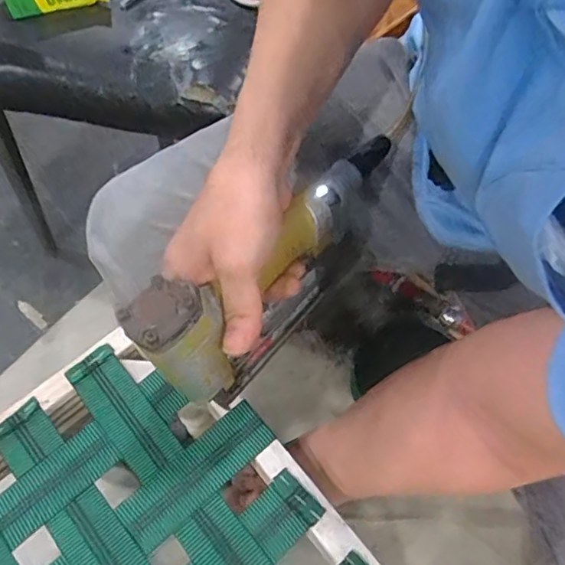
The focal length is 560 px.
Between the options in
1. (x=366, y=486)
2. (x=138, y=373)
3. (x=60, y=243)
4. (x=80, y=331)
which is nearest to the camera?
(x=366, y=486)

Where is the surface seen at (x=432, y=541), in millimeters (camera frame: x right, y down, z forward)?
(218, 376, 808)

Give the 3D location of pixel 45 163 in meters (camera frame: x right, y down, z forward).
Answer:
(-0.563, -0.283, 1.321)

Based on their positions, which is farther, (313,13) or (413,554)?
(413,554)

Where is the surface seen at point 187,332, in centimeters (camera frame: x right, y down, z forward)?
(-5.9, 3.1, 34.6)

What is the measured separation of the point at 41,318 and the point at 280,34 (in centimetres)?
88.6

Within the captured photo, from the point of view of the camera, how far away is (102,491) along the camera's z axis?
450 millimetres

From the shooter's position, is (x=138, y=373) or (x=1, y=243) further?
(x=1, y=243)

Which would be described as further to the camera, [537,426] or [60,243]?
[60,243]

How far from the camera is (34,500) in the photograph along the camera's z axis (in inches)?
17.62

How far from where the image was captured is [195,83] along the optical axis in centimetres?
70.1

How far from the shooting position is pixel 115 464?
0.46 m

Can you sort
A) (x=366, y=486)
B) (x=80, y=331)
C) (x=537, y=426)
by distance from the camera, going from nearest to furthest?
(x=537, y=426), (x=366, y=486), (x=80, y=331)

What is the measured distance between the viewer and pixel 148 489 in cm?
44.9

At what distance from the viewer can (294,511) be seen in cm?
43.6

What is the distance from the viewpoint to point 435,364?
391 millimetres

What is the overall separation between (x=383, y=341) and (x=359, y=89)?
1.913 ft

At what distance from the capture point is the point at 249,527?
0.43m

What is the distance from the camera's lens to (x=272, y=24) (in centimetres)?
36.5

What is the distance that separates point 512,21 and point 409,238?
0.25m

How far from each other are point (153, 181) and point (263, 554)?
338 mm

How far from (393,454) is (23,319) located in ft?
2.92
